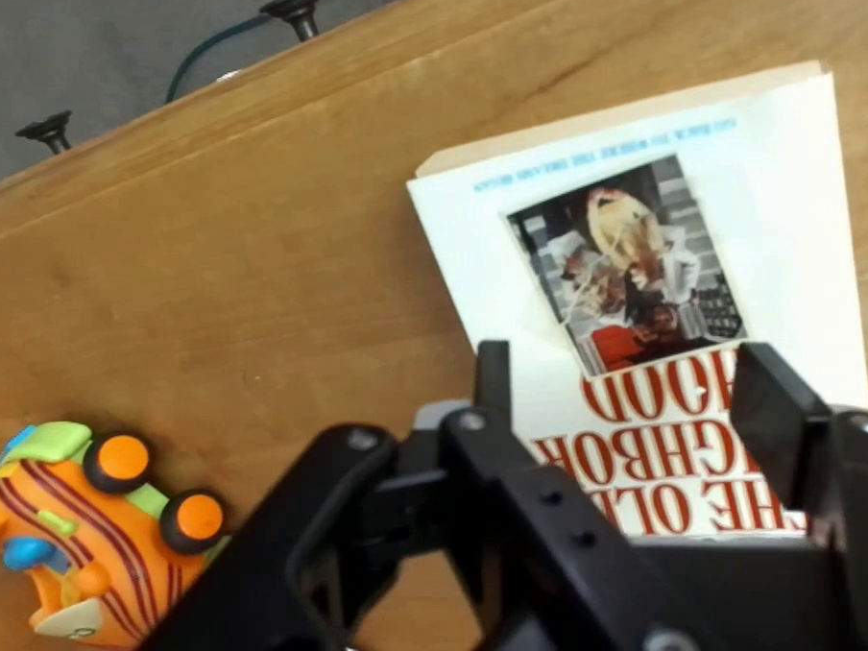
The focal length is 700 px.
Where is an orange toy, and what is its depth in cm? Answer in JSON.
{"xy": [93, 535], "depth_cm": 30.8}
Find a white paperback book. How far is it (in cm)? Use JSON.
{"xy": [784, 208], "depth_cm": 17.1}
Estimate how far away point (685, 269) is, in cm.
18.5
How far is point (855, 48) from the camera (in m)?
0.166
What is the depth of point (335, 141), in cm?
21.8
